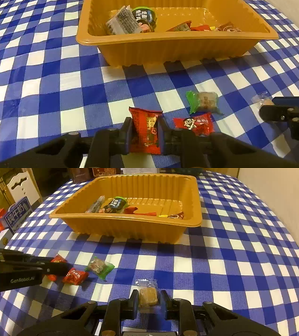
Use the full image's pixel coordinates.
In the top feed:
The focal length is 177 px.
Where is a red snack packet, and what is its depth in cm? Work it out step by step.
Pixel: (145, 131)
Edges: (143, 152), (145, 109)
Apparent size = sqrt((145 - 143)^2 + (152 - 109)^2) = 43 px
Actual size ≈ 3.8 cm
Depth = focal length * actual size / apparent size = 177 * 3.8 / 43 = 15.6 cm
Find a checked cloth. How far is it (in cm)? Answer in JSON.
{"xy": [33, 79], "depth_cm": 19.8}
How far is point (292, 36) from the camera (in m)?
0.35
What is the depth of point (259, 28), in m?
0.23
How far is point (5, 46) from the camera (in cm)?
23.6
